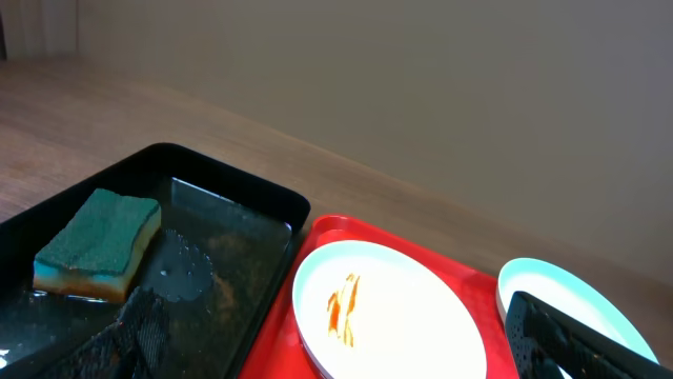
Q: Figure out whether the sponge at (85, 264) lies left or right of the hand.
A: Left
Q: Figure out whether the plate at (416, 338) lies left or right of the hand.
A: Right
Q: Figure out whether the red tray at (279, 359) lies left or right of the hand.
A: Left
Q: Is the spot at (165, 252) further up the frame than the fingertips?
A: Yes
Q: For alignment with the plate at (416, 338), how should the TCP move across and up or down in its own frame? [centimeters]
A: Right: 7.3 centimeters, down: 18.9 centimeters
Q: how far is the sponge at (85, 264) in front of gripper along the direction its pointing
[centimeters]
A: 11.6 centimeters
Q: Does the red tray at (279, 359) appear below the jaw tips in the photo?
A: Yes
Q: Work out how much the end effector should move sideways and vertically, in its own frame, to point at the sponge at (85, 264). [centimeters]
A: Left: 17.5 centimeters, down: 7.7 centimeters
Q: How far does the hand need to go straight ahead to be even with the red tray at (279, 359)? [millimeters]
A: 103 millimeters
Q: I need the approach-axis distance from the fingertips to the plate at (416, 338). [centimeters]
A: 15.1 centimeters
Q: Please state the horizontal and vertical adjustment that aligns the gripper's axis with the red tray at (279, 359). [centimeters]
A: Left: 4.4 centimeters, down: 15.5 centimeters
